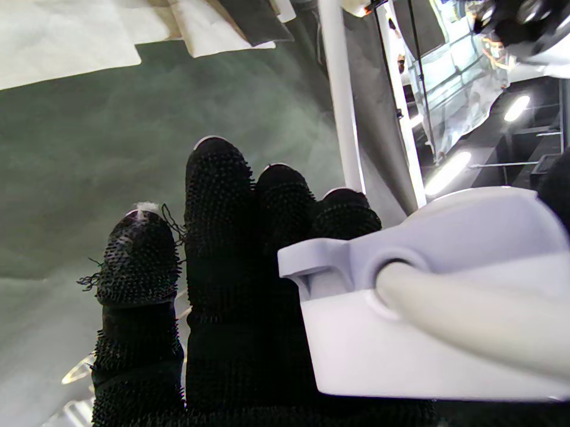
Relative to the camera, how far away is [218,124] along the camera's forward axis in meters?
0.766

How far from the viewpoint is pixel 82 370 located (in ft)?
1.838

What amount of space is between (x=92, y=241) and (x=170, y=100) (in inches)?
12.71

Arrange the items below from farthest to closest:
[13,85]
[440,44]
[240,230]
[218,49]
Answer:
[440,44] > [218,49] > [13,85] > [240,230]

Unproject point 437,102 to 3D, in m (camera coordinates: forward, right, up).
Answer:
(2.220, 1.067, 0.778)

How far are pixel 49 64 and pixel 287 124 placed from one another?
21.20 inches

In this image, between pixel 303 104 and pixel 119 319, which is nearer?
pixel 119 319

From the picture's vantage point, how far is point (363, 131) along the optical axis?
1.200 m

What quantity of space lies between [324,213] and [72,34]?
71.4 cm

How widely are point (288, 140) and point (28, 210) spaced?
23.77 inches

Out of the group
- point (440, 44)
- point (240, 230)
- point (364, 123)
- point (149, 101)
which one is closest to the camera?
point (240, 230)

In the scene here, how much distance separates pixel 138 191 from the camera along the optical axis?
0.632 m

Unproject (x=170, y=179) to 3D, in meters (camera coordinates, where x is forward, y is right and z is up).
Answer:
(0.674, -0.232, 0.069)

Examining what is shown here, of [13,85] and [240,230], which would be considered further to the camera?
[13,85]

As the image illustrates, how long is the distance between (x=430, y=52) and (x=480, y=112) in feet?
3.108

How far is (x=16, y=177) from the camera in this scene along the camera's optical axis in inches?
20.67

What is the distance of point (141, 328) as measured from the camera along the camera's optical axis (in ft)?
0.318

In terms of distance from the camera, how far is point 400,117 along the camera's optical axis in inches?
51.45

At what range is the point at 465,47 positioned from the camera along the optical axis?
248.3 cm

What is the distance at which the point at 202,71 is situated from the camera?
75.6 cm

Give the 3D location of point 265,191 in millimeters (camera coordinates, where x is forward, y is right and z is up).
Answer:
(92, -5, 6)

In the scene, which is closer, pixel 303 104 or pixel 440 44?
pixel 303 104

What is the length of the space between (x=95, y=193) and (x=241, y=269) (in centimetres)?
59.5
